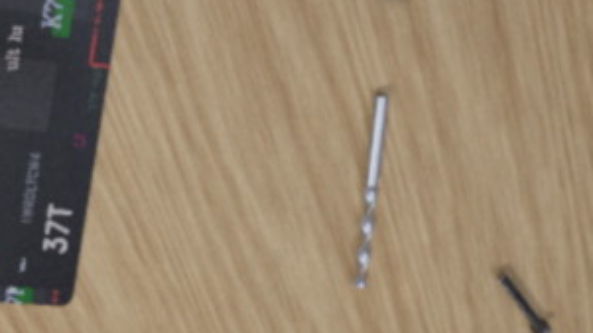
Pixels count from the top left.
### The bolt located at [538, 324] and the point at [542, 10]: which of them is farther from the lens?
The bolt located at [538, 324]

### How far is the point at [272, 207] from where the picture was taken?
About 23.3 centimeters

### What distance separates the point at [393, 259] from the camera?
About 25.0 centimeters

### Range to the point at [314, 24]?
About 21.6 centimeters

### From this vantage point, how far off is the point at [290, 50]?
About 21.7 centimeters

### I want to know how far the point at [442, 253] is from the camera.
About 25.4 centimeters

